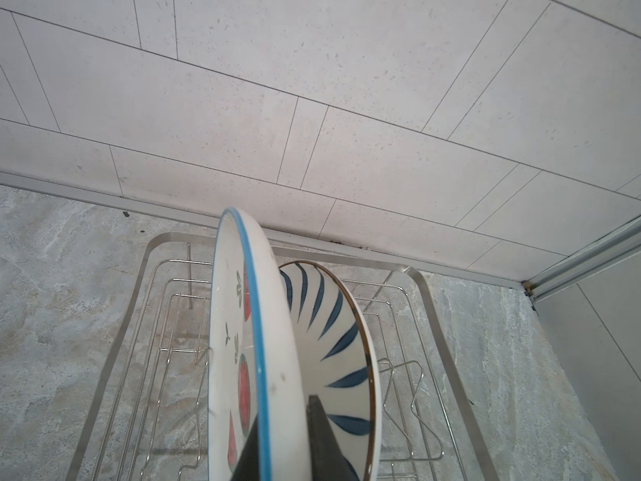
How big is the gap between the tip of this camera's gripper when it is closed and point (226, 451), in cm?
12.7

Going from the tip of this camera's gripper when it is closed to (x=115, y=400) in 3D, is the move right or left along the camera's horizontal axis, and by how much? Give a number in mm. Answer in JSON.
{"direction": "left", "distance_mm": 191}

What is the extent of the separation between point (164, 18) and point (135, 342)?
0.320 m

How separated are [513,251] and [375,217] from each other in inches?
10.96

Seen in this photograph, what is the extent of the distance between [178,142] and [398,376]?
422 millimetres

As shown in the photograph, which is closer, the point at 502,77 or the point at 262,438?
the point at 262,438

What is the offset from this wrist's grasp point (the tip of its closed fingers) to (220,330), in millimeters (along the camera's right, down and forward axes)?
(-67, 12, 115)

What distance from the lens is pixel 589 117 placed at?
0.372 meters

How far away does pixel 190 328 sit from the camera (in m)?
0.308

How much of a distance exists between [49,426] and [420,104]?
0.501 meters

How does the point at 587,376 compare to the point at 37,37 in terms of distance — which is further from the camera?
the point at 587,376

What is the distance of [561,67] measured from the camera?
33.0 cm

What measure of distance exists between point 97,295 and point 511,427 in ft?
1.859

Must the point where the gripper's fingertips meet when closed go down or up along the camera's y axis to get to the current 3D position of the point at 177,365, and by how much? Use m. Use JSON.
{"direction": "down", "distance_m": 0.077}

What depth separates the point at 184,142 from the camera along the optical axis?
35.3 centimetres

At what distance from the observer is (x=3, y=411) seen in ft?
0.664

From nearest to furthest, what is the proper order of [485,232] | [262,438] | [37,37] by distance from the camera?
[262,438] < [37,37] < [485,232]

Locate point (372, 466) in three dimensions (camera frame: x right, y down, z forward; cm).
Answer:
(2.4, 10.0, 12.6)

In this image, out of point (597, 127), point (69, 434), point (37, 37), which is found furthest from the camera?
point (597, 127)

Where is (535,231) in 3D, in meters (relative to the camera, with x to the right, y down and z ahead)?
(0.358, -0.011, 0.516)

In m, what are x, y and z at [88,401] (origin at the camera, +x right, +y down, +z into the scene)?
(-0.234, 0.151, 0.231)

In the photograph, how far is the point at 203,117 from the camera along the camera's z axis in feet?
1.092

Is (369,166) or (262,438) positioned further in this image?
(369,166)

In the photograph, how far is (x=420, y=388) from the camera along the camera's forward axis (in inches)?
14.79

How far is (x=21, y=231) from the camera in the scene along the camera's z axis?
30.0 cm

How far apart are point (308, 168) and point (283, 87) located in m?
0.109

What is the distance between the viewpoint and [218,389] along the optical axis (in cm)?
20.1
